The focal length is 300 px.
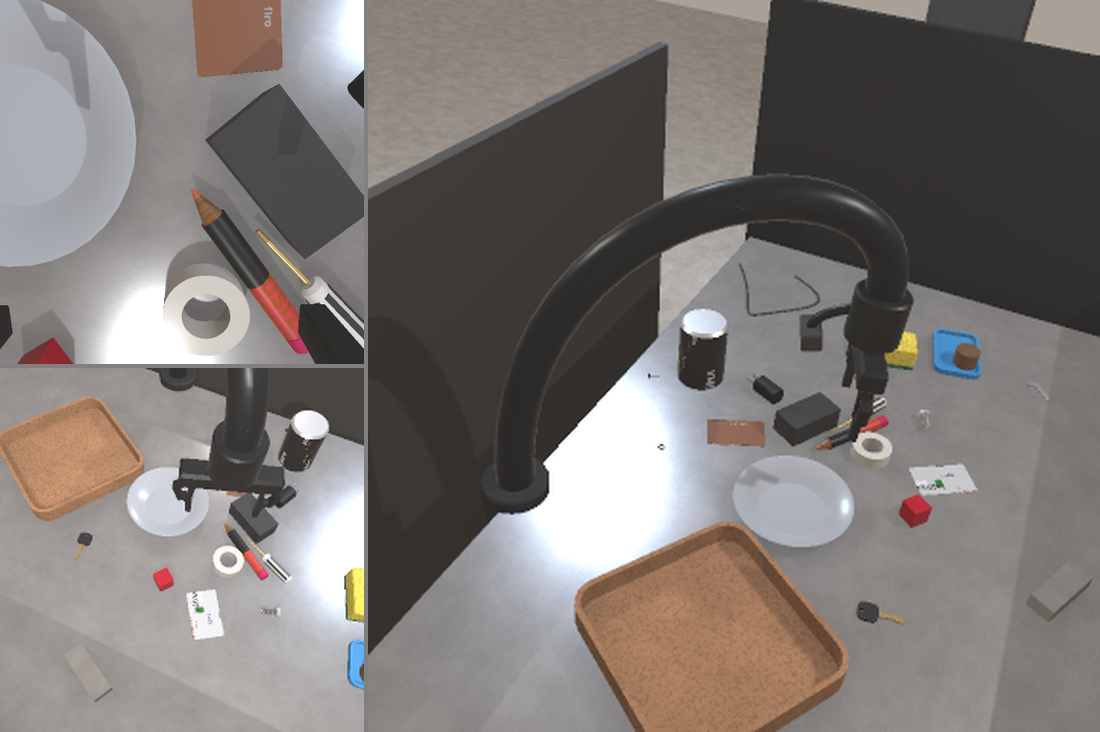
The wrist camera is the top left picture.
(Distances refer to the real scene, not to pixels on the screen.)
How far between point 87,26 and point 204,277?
17.6 cm

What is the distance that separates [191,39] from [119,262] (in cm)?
15.8

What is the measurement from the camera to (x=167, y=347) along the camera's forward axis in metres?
0.22

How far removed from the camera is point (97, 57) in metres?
0.17

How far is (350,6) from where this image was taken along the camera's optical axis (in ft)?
0.62

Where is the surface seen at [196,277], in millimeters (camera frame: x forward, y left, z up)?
(195, -9, -61)

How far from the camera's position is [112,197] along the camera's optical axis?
186 millimetres

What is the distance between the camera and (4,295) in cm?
21.8

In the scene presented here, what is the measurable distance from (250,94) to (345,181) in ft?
0.26

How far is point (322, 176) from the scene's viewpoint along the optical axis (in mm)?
168

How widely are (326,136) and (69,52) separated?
170 mm

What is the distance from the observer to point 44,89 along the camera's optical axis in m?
0.19

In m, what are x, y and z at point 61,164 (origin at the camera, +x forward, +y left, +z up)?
(0.199, 0.080, 0.012)

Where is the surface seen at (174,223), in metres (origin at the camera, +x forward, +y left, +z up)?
(0.209, 0.005, -0.029)

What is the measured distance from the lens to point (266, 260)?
8.38 inches

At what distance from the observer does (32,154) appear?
0.20 meters

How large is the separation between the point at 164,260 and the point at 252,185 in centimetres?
8.7
